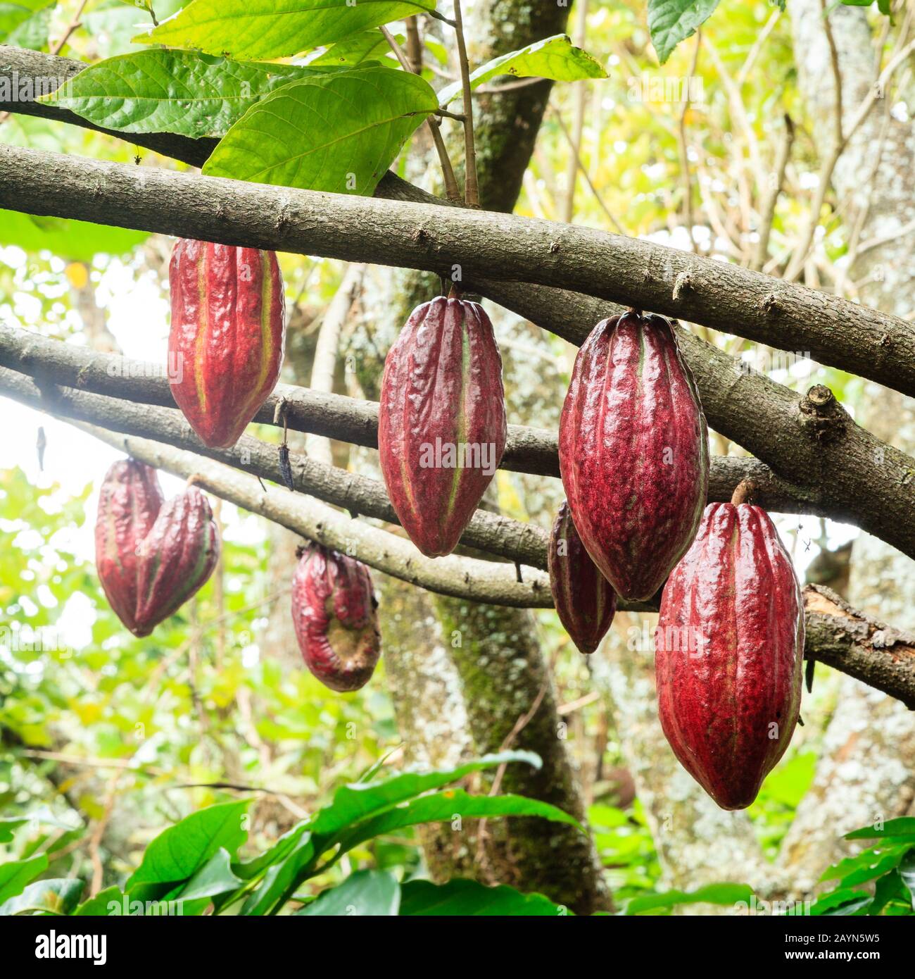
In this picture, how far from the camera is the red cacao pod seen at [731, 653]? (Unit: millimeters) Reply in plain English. The depth of the red cacao pod seen at [731, 653] is 857 mm.
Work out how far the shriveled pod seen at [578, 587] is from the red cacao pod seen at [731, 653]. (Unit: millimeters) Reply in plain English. The 3D distance between the shriveled pod seen at [578, 587] and the red cacao pod seen at [731, 653] comes to 182 mm.
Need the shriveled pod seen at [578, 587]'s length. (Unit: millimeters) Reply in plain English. In the real world, the longest dimension of the shriveled pod seen at [578, 587] is about 102 mm.
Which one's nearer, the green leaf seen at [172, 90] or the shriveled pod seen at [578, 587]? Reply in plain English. In the depth comparison of the green leaf seen at [172, 90] and the shriveled pod seen at [578, 587], the closer one is the green leaf.
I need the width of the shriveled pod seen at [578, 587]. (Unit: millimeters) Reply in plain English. The physical width of the shriveled pod seen at [578, 587] comes out to 38 mm.
